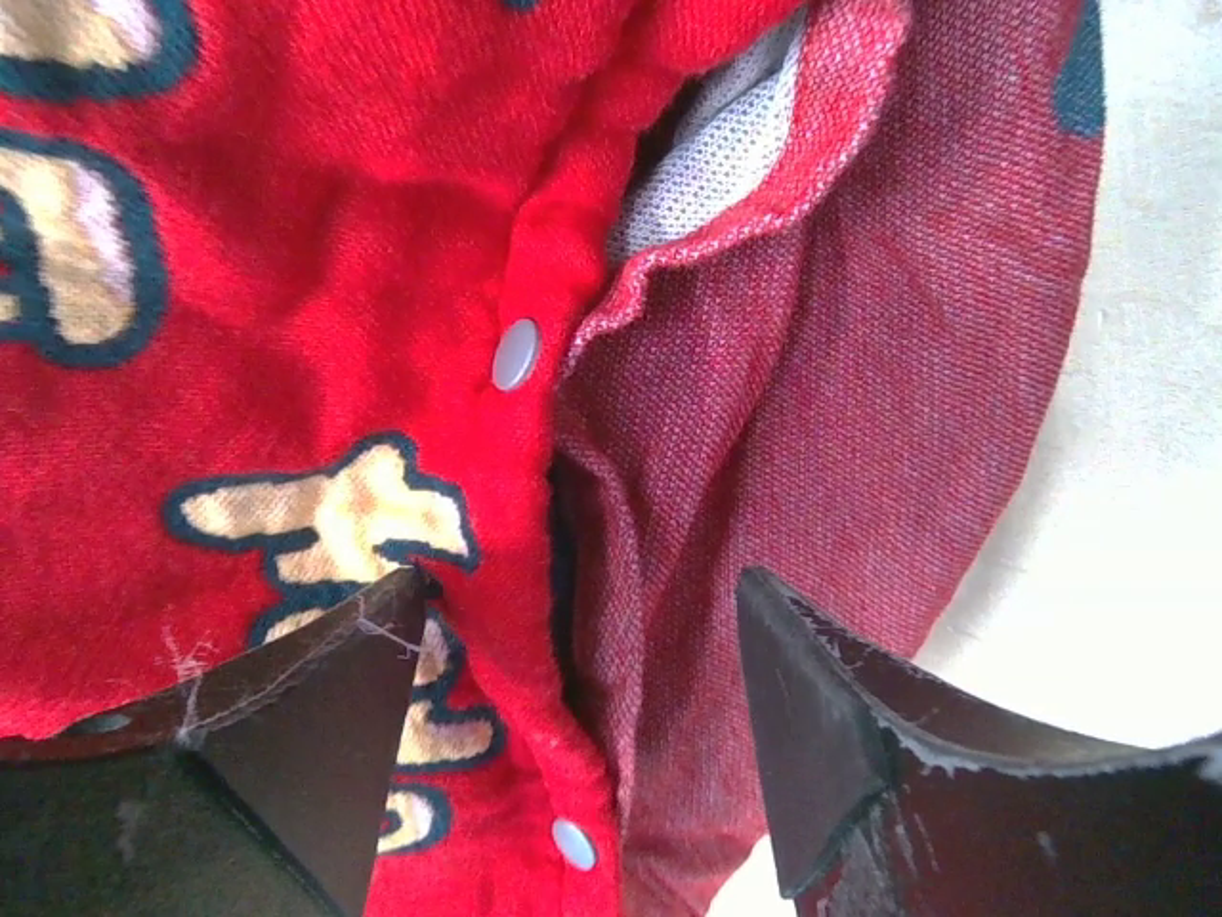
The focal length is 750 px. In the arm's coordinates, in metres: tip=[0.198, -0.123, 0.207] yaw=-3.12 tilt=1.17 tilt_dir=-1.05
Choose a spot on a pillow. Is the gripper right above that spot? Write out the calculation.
Pillow: at (722, 134)
Where the gripper would land: (579, 589)
Gap right in the image ≈ 0.042 m
Gap up in the image ≈ 0.076 m
Image right, in the arm's axes = (cos(yaw), sin(yaw)) = (cos(-3.12), sin(-3.12)) = (-1.000, -0.022)
Image up, in the arm's axes = (-sin(yaw), cos(yaw)) = (0.022, -1.000)
Move = gap right · image right + gap up · image up = 0.042 · (-1.000, -0.022) + 0.076 · (0.022, -1.000) = (-0.040, -0.077) m
Target = tip + move = (0.198, -0.123) + (-0.040, -0.077) = (0.158, -0.200) m
Length of the move = √((-0.040)² + (-0.077)²) = 0.087 m
Lined up (within 0.02 m)? 0.087 ≥ 0.02, so no
